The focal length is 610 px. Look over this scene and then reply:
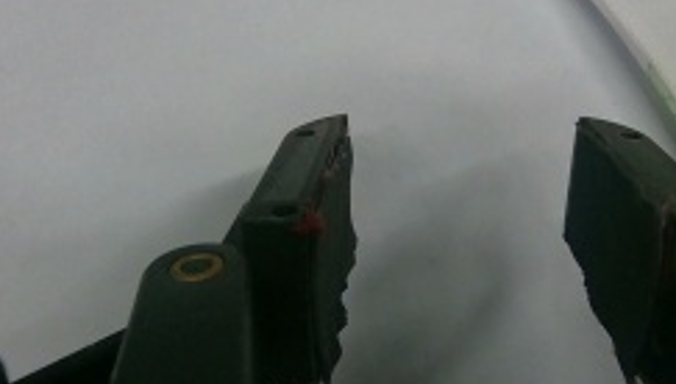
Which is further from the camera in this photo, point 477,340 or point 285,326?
point 477,340

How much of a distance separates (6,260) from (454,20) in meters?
0.112

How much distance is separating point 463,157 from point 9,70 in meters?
0.107

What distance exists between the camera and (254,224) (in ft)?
0.246

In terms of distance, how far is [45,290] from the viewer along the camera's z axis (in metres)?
0.129

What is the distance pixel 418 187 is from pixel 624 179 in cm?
5.6

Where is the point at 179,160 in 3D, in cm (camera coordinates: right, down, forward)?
(-3.4, -0.7, 13.7)

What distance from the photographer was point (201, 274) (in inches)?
2.87

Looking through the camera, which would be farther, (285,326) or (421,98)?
(421,98)

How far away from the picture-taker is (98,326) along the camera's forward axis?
0.412 ft

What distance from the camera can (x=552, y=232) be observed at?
12.6 cm

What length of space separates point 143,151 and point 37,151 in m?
0.023

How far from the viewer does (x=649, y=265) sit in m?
0.073

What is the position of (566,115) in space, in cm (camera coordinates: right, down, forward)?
(5.3, -1.8, 13.5)

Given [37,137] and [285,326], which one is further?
[37,137]

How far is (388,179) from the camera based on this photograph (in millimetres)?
132

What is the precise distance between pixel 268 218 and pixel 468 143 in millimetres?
71

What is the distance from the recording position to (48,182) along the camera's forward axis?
137 mm

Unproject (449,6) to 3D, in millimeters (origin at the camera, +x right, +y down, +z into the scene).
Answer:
(28, -46, 147)

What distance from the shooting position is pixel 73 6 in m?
0.153

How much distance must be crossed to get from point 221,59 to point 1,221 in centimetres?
5.7
